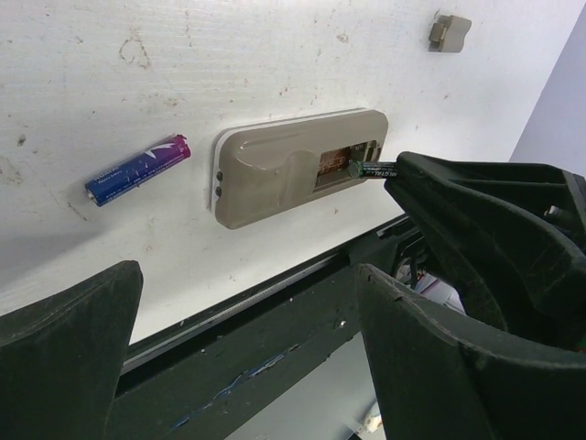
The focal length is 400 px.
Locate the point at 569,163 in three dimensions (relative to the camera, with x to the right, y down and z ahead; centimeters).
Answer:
(43.6, -8.9, 66.2)

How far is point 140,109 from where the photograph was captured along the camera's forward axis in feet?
0.486

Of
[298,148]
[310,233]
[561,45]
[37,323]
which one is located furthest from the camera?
[561,45]

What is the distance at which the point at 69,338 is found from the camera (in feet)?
0.295

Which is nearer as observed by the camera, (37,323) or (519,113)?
(37,323)

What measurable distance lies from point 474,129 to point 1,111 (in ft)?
1.492

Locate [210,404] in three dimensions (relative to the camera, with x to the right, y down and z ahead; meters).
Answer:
(-0.063, 0.139, 0.292)

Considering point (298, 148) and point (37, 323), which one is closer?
point (37, 323)

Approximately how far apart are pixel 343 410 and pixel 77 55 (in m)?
0.637

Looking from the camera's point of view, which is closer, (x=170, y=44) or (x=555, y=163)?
(x=170, y=44)

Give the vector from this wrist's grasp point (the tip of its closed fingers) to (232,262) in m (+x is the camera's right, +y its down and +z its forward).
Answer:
(-0.019, 0.007, 0.088)

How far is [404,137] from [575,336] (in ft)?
0.723

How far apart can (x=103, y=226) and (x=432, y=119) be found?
0.295 meters

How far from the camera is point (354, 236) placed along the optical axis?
1.146 ft

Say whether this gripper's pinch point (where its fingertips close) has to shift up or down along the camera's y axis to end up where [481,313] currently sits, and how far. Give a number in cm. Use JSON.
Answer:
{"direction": "down", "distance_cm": 2.2}

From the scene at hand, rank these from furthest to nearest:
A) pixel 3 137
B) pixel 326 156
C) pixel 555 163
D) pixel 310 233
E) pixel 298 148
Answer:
1. pixel 555 163
2. pixel 310 233
3. pixel 326 156
4. pixel 298 148
5. pixel 3 137

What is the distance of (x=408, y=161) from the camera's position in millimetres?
220

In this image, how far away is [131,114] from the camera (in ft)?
0.481

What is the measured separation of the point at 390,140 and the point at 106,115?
0.230 m

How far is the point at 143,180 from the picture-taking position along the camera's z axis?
0.153 m

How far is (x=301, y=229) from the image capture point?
0.918ft

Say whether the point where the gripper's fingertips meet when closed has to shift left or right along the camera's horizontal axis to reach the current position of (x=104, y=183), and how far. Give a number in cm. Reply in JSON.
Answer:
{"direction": "left", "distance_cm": 5.3}

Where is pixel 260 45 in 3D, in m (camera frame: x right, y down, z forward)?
(-0.015, -0.078, 0.178)

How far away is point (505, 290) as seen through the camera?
172 millimetres

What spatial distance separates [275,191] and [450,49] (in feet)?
0.648

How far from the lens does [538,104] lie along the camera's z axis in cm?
66.9

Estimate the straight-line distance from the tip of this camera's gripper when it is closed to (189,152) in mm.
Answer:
56
